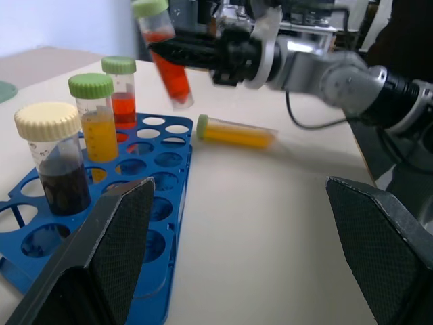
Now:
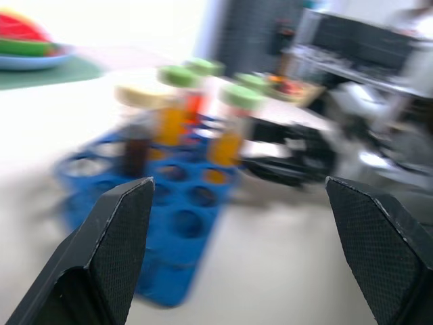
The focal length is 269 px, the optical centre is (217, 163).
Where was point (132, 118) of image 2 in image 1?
[48, 151]
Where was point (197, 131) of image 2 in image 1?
[140, 134]
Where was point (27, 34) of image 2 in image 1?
out of view
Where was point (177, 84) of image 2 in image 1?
[95, 94]
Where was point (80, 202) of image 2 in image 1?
[17, 261]
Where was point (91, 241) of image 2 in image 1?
on the gripper
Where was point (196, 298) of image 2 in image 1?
[176, 317]
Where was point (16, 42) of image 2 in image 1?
out of view
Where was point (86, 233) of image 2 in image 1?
on the gripper
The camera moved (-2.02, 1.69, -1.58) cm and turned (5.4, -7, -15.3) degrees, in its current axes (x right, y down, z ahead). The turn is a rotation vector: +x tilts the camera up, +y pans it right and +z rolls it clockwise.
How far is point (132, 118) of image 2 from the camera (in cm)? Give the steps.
Same point in image 1: (48, 151)
Lens distortion: small
Without the rotation = (48, 151) rotated by (-5.4, 7, 15.3) degrees = (96, 139)
Disparity in x = 96 - 132 = -36 px
Pixels from centre = 96 - 217 = -121 px
Depth = (focal length * move right - pixels from centre * move ahead) / disparity = (269 * (-2.02) - (-121) * (-1.58)) / (-36) = (-543.38 - 191.18) / (-36) = -734.56 / (-36) = 20.4 cm
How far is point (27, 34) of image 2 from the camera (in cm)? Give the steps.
Same point in image 1: out of view, so can't triangulate
Depth ~ 46.5 cm
